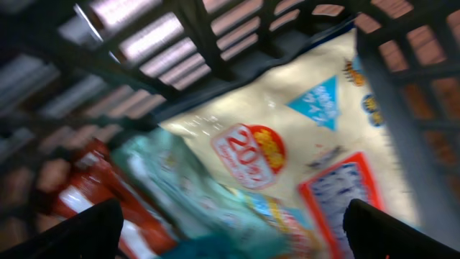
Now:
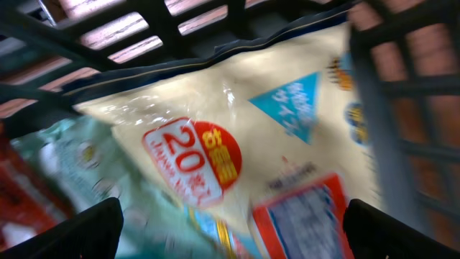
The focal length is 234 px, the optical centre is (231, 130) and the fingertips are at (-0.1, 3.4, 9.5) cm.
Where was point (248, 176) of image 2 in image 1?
[292, 162]
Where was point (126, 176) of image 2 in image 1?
[193, 174]
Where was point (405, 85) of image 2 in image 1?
[410, 74]
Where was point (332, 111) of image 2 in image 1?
[351, 104]
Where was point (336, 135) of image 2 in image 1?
[356, 122]
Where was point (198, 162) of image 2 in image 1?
[254, 155]
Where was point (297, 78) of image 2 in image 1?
[320, 82]
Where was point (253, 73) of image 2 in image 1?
[285, 83]
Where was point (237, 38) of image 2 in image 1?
[266, 55]
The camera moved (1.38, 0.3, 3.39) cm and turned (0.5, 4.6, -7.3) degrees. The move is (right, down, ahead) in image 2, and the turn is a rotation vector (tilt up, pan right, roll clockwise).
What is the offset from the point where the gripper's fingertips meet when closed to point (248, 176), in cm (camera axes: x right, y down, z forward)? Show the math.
Same point in image 1: (292, 162)
Lens distortion: small
With the camera's turn undone = (292, 162) rotated by (-0.5, -4.6, 7.3) degrees = (268, 170)
Parallax in x = 268 - 248 = 20 px
Pixels from centre = 268 - 231 = 37 px
Depth = (focal length * move right - pixels from centre * move ahead) / parallax = (234 * 1.38 - 37 * 3.39) / 20 = (322.92 - 125.43) / 20 = 197.49 / 20 = 9.9 cm
Right of the camera = (x - centre x) * depth / focal length = (248 - 231) * 9.9 / 234 = 0.7 cm
Down from the camera = (y - centre y) * depth / focal length = (176 - 130) * 9.9 / 234 = 1.9 cm
From the fingertips = (right, down, depth) - fingertips = (0.7, 1.9, 9.9) - (-0.1, 3.4, 9.5) = (0.8, -1.5, 0.4) cm
Would closing now pinch that exact spot? maybe
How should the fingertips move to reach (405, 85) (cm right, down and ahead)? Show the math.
Same point in image 1: (410, 74)
Lens distortion: small
With the camera's turn undone = (410, 74) rotated by (-0.5, -4.6, 7.3) degrees = (387, 100)
Parallax in x = 387 - 405 = -18 px
Pixels from centre = 387 - 231 = 156 px
Depth = (focal length * move right - pixels from centre * move ahead) / parallax = (234 * 1.38 - 156 * 3.39) / (-18) = (322.92 - 528.84) / (-18) = -205.92 / (-18) = 11.4 cm
Right of the camera = (x - centre x) * depth / focal length = (405 - 231) * 11.4 / 234 = 8.5 cm
Down from the camera = (y - centre y) * depth / focal length = (85 - 130) * 11.4 / 234 = -2.2 cm
From the fingertips = (right, down, depth) - fingertips = (8.5, -2.2, 11.4) - (-0.1, 3.4, 9.5) = (8.6, -5.6, 1.9) cm
Would closing now pinch that exact spot? no
